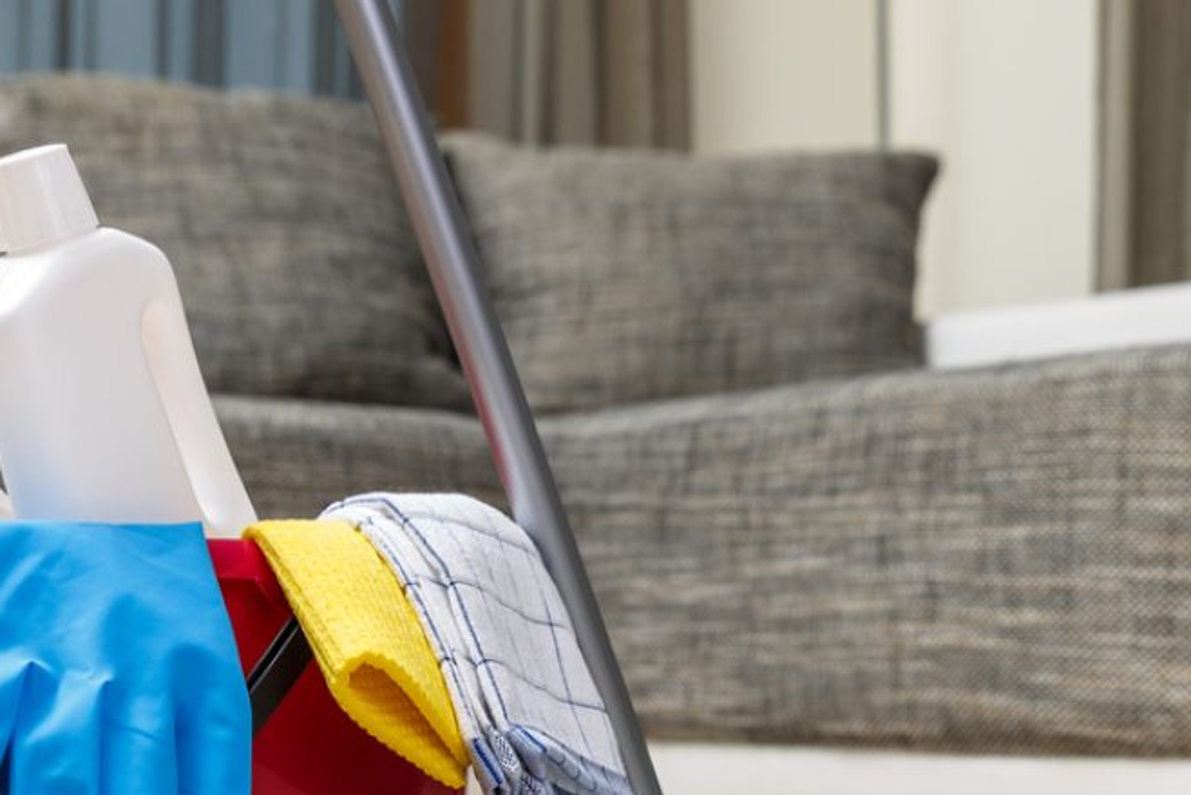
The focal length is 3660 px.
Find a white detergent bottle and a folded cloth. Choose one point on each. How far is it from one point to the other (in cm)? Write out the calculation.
White detergent bottle: at (93, 363), depth ≈ 150.4 cm
Folded cloth: at (507, 667), depth ≈ 153.5 cm
Offset across the image ≈ 21.2 cm
Depth offset = 153.5 - 150.4 = 3.1 cm
Straight-line distance = √(offset across the image² + depth offset²) = √(21.2² + 3.1²) = 21.4 cm
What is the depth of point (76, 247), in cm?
151.3
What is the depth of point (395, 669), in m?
1.483
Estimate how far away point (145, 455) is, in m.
1.505
